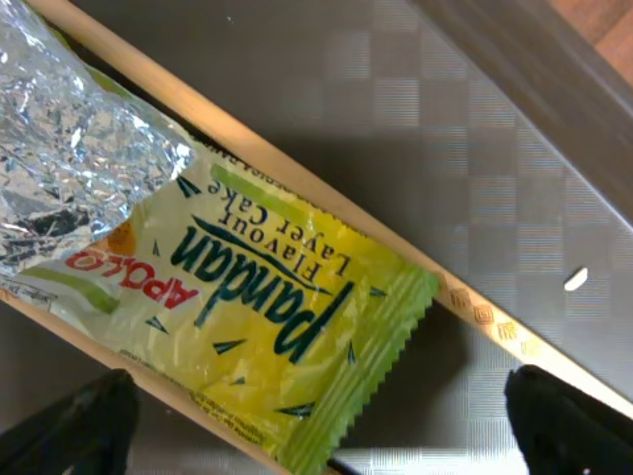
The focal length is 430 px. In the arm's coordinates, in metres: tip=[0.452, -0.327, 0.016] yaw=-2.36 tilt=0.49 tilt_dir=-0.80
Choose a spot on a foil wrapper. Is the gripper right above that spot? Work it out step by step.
Foil wrapper: at (34, 151)
Going straight down, the gripper lands at: (319, 382)
Error right in the picture ~ -0.064 m
Error up in the picture ~ 0.053 m
Picture right, in the arm's axes = (cos(yaw), sin(yaw)) = (cos(-2.36), sin(-2.36)) = (-0.710, -0.704)
Picture up, in the arm's axes = (-sin(yaw), cos(yaw)) = (0.704, -0.710)
Move = error right * picture right + error up * picture up = -0.064 * (-0.710, -0.704) + 0.053 * (0.704, -0.710) = (0.083, 0.007) m
Goal = tip + move = (0.452, -0.327) + (0.083, 0.007) = (0.535, -0.320) m
Distance to move = sqrt(0.083**2 + 0.007**2) = 0.083 m
Lined up (within 0.02 m)? 0.083 >= 0.02, so no
